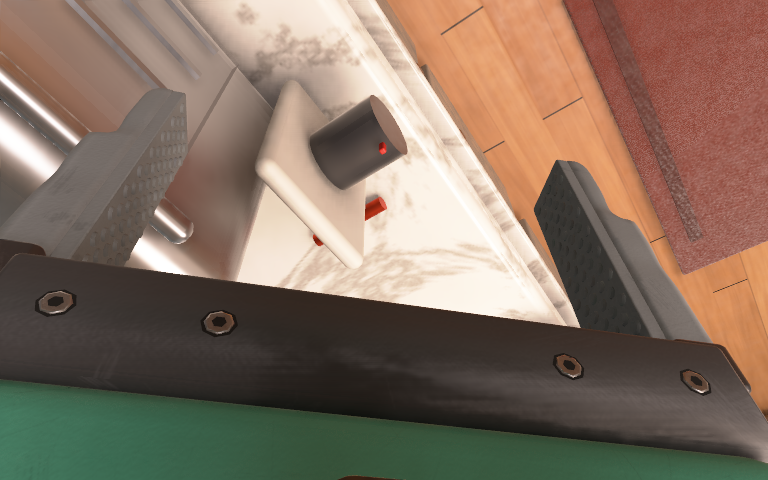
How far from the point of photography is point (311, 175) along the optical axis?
0.412 meters

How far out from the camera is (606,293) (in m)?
0.124

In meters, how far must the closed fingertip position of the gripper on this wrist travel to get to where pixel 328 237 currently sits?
0.246

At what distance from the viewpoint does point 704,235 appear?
175.5 centimetres

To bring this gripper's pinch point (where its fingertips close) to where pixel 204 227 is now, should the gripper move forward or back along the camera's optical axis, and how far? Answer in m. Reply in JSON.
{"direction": "forward", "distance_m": 0.160}

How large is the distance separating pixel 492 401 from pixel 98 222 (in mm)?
81

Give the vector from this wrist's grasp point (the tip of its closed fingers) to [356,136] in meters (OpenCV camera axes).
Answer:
(-0.018, -0.055, 0.251)

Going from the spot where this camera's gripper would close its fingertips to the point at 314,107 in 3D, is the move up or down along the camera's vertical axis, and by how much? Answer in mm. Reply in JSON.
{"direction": "up", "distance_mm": 96}

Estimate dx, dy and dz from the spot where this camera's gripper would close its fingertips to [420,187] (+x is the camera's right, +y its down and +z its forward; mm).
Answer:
(42, -30, 403)

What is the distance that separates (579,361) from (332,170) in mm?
363

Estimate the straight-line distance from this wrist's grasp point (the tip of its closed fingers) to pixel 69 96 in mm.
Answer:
203

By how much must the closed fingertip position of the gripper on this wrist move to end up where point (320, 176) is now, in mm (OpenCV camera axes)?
(-48, -25, 264)

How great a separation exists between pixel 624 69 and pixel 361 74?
3.808 ft

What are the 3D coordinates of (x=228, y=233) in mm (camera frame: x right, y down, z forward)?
(-100, -4, 340)

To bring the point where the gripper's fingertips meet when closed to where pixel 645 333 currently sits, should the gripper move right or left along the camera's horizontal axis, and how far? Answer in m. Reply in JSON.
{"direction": "right", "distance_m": 0.057}

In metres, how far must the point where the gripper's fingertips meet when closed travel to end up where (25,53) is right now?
0.214

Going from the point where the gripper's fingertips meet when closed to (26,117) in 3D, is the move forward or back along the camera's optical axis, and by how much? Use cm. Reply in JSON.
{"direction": "forward", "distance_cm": 6.6}

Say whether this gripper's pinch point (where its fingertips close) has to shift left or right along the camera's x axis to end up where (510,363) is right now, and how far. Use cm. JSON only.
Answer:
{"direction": "right", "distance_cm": 2.1}

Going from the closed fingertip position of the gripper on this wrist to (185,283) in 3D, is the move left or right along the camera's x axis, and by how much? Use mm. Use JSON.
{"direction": "left", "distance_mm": 25}

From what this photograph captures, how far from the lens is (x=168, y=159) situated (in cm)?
14.2
